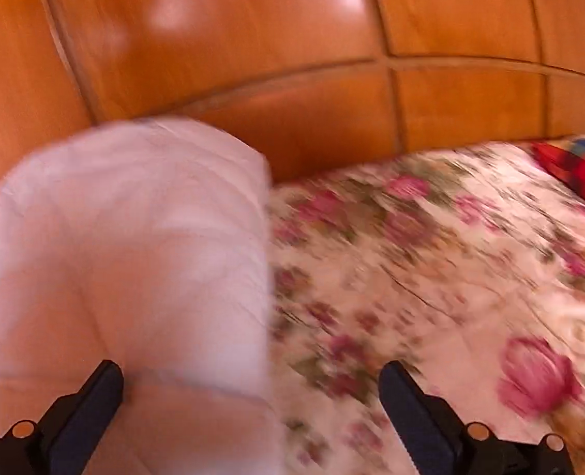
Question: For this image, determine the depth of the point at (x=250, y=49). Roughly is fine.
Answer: 14 inches

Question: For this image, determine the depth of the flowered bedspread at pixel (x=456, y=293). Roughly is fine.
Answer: 7 inches

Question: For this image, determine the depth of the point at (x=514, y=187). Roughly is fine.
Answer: 10 inches

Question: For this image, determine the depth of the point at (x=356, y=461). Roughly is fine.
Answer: 4 inches

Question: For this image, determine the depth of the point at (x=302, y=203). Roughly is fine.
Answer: 12 inches

